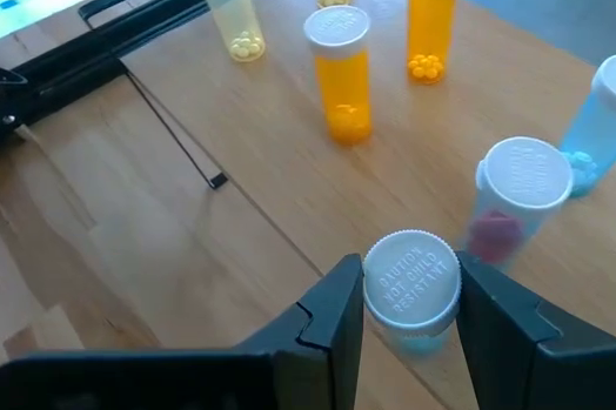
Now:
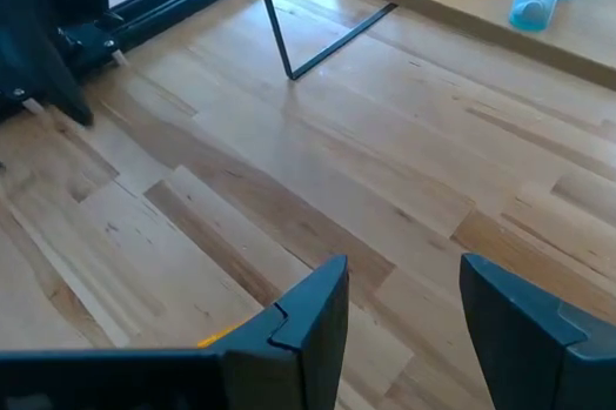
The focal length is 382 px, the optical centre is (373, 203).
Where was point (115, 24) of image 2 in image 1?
[23, 89]
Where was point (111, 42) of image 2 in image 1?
[11, 118]
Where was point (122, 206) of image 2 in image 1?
out of view
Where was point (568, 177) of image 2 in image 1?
hidden
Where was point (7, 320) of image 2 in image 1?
out of view
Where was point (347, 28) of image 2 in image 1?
hidden
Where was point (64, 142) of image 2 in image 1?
out of view
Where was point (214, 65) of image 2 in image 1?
[131, 153]
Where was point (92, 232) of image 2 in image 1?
out of view
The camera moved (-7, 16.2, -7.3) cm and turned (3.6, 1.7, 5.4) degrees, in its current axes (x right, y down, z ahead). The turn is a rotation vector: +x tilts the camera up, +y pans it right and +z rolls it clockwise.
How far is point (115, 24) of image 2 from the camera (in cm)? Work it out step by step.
In image 1: (23, 89)
Lens distortion: small
Corrected for the turn = (23, 89) rotated by (-3.6, -1.7, -5.4) degrees = (-2, 146)
Disparity in y = 146 - 24 = 122 px
Pixels from centre = 146 - 203 = -57 px
Depth = (focal length · move down - pixels from centre · move ahead) / disparity = (382 · 16.2 - (-57) · (-7.3)) / 122 = (6188.4 - 416.1) / 122 = 5772.3 / 122 = 47.3 cm
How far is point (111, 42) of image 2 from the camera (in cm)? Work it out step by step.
In image 1: (11, 118)
Lens distortion: small
Corrected for the turn = (11, 118) rotated by (-3.6, -1.7, -5.4) degrees = (-13, 176)
Disparity in y = 176 - 42 = 134 px
Pixels from centre = 176 - 203 = -27 px
Depth = (focal length · move down - pixels from centre · move ahead) / disparity = (382 · 16.2 - (-27) · (-7.3)) / 134 = (6188.4 - 197.1) / 134 = 5991.3 / 134 = 44.7 cm
